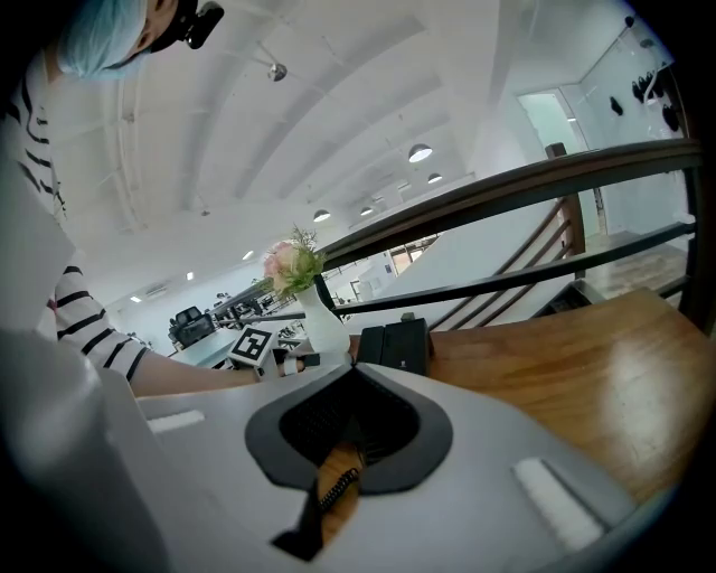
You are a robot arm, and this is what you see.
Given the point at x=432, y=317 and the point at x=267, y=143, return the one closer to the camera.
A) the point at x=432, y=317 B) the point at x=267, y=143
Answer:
A) the point at x=432, y=317
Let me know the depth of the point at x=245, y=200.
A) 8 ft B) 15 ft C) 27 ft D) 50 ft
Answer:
B) 15 ft
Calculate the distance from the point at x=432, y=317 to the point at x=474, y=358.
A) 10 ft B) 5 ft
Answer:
B) 5 ft
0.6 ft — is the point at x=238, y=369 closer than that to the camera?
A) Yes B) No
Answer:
B) No
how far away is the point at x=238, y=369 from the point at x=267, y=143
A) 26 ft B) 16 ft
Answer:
B) 16 ft
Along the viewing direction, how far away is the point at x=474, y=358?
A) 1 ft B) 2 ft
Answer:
A) 1 ft
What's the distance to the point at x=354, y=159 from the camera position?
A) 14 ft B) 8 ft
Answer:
A) 14 ft
